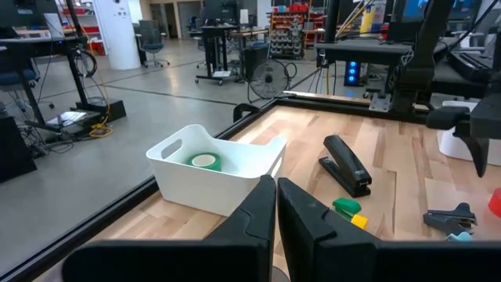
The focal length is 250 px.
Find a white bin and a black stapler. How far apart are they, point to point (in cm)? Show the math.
White bin: pixel (213, 191), depth ~ 35.2 cm
Black stapler: pixel (343, 165), depth ~ 42.8 cm
Offset across the image ~ 21.0 cm
Depth offset = 42.8 - 35.2 = 7.6 cm
Distance = sqrt(offset across the image**2 + depth offset**2) = sqrt(21.0**2 + 7.6**2) = 22.3 cm
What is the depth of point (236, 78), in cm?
454.1
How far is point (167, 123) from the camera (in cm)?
290.5
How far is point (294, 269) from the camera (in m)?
0.08
